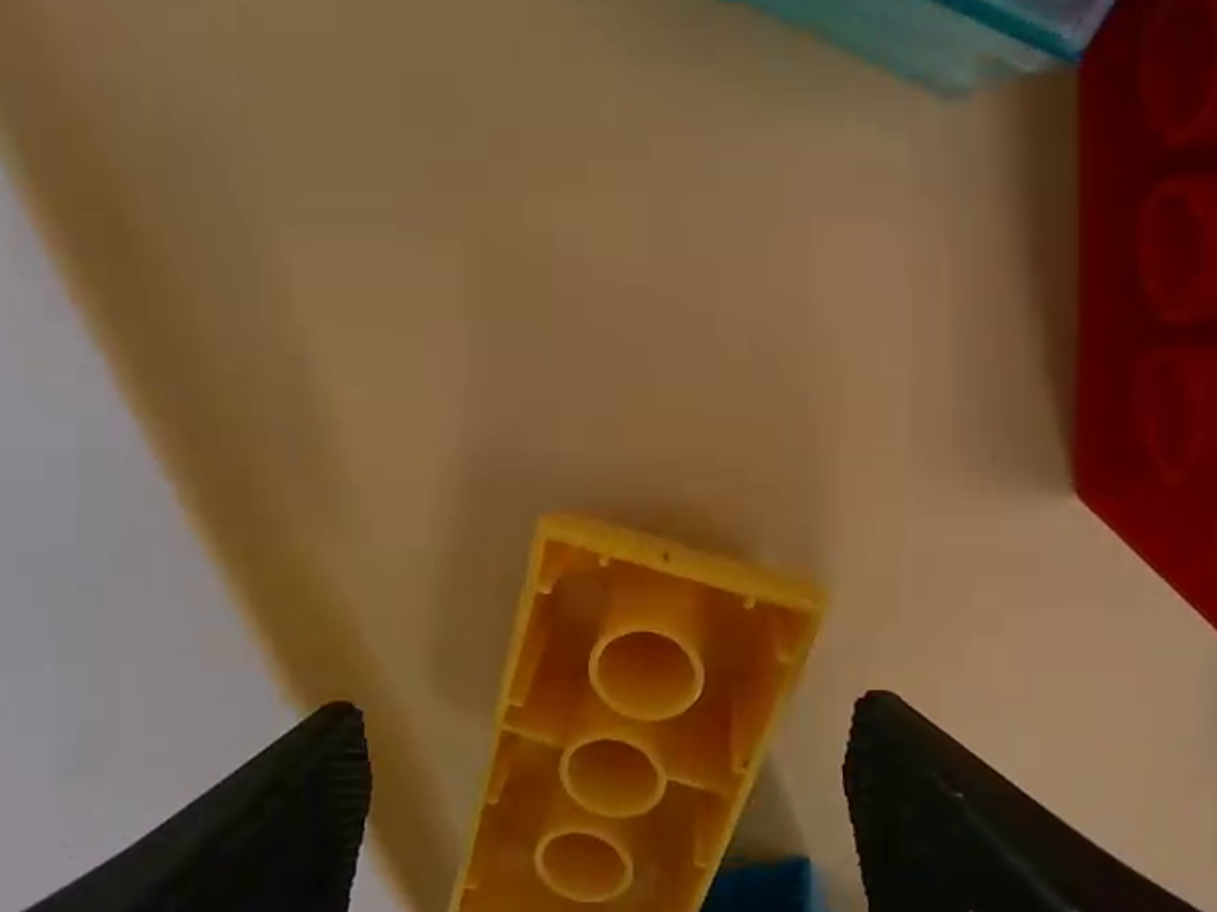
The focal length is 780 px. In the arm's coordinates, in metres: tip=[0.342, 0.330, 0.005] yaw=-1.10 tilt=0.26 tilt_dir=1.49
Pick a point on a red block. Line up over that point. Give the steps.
Red block: at (1169, 353)
Where the gripper would land: (609, 740)
Gap right in the image ≈ 0.054 m
Gap up in the image ≈ 0.049 m
Image right, in the arm's axes = (cos(yaw), sin(yaw)) = (cos(-1.10), sin(-1.10)) = (0.454, -0.891)
Image up, in the arm's axes = (-sin(yaw), cos(yaw)) = (0.891, 0.454)
Move = gap right × image right + gap up × image up = 0.054 × (0.454, -0.891) + 0.049 × (0.891, 0.454) = (0.068, -0.026) m
Goal = tip + move = (0.342, 0.330) + (0.068, -0.026) = (0.410, 0.304) m
Distance to move = √(0.068² + (-0.026)²) = 0.073 m
Lined up already (within 0.02 m)? 0.073 ≥ 0.02, so no
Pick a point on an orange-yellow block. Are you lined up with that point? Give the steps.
Orange-yellow block: at (641, 725)
Where the gripper would land: (609, 740)
Gap right in the image ≈ 0.003 m
Gap up in the image ≈ 0.002 m
Image right, in the arm's axes = (cos(yaw), sin(yaw)) = (cos(-1.10), sin(-1.10)) = (0.454, -0.891)
Image up, in the arm's axes = (-sin(yaw), cos(yaw)) = (0.891, 0.454)
Move = gap right × image right + gap up × image up = 0.003 × (0.454, -0.891) + 0.002 × (0.891, 0.454) = (0.003, -0.002) m
Goal = tip + move = (0.342, 0.330) + (0.003, -0.002) = (0.345, 0.328) m
Distance to move = √(0.003² + (-0.002)²) = 0.004 m
Lined up (within 0.02 m)? 0.004 < 0.02, so yes
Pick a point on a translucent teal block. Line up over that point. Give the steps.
Translucent teal block: at (929, 11)
Where the gripper would land: (609, 740)
Gap right in the image ≈ 0.028 m
Gap up in the image ≈ 0.079 m
Image right, in the arm's axes = (cos(yaw), sin(yaw)) = (cos(-1.10), sin(-1.10)) = (0.454, -0.891)
Image up, in the arm's axes = (-sin(yaw), cos(yaw)) = (0.891, 0.454)
Move = gap right × image right + gap up × image up = 0.028 × (0.454, -0.891) + 0.079 × (0.891, 0.454) = (0.083, 0.011) m
Goal = tip + move = (0.342, 0.330) + (0.083, 0.011) = (0.425, 0.341) m
Distance to move = √(0.083² + 0.011²) = 0.084 m
Lined up already (within 0.02 m)? 0.084 ≥ 0.02, so no
